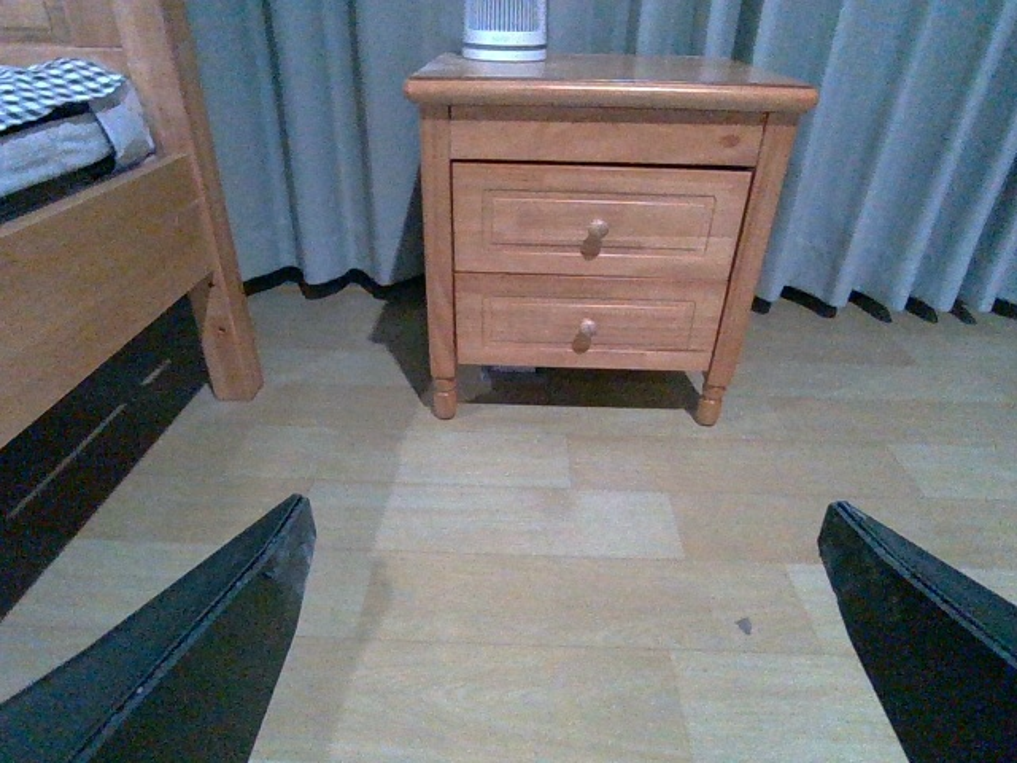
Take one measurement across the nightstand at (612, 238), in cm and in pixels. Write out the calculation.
True span ≈ 44.1 cm
Edge pixels: (425, 233), (766, 243)
Span in pixels = √((766 - 425)² + (243 - 233)²) = 341 px
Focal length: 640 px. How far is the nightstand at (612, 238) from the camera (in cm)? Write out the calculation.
Distance = focal length · true span / span in pixels = 640 · 44.1 / 341 = 82.8 cm
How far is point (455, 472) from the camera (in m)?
0.893
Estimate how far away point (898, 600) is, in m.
0.083
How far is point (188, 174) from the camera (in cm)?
79.2
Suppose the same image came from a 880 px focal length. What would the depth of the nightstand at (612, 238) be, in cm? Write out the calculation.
Distance = focal length · true span / span in pixels = 880 · 44.1 / 341 = 113.8 cm
